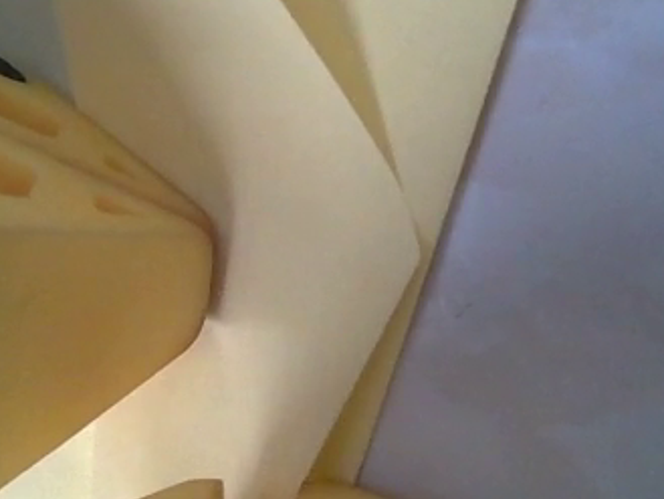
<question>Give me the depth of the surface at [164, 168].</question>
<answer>approximately 10.1 centimeters</answer>
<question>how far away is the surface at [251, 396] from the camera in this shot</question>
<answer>approximately 10.0 centimeters</answer>
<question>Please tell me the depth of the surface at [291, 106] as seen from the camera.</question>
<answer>approximately 8.8 centimeters</answer>
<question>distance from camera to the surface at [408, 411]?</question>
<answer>approximately 8.7 centimeters</answer>
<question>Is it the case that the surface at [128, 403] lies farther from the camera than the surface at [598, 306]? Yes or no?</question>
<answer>yes</answer>
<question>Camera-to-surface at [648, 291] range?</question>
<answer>approximately 7.0 centimeters</answer>
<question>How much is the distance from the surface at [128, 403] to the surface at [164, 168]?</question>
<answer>approximately 3.7 centimeters</answer>
